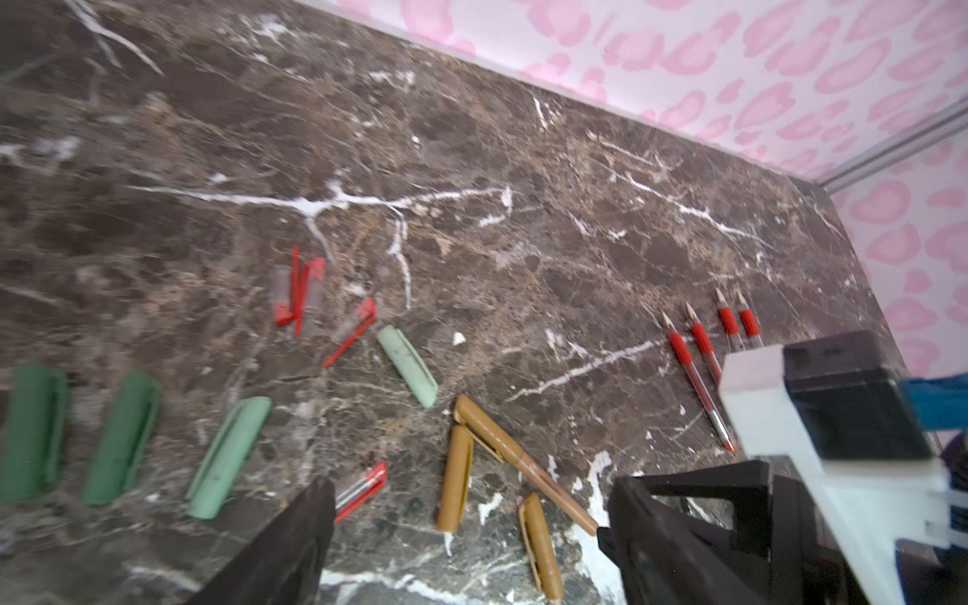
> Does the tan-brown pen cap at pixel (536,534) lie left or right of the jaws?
right
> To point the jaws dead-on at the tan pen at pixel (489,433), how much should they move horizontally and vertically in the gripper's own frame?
right 0.4 inches, then down 3.7 inches
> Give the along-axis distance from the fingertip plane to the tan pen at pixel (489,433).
about 4.3 inches
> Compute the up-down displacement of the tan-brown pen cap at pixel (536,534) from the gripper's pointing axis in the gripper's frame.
down 5.7 inches
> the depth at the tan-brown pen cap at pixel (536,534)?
about 8.9 inches
